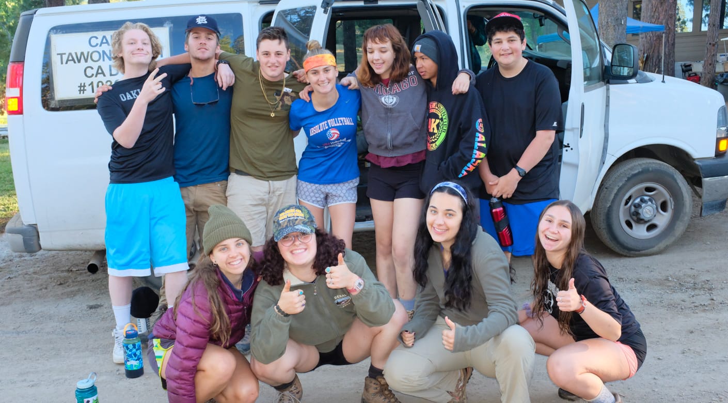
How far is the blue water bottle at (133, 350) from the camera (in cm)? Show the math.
Edges: (130, 323), (134, 378)
Real span ≈ 30.9 cm
Span in the image = √((134 − 130)² + (378 − 323)²) = 55 px
Focal length ≈ 620 px
Distance from the camera = focal length × real span ÷ span in the image = 620 × 30.9 ÷ 55 = 348.3 cm
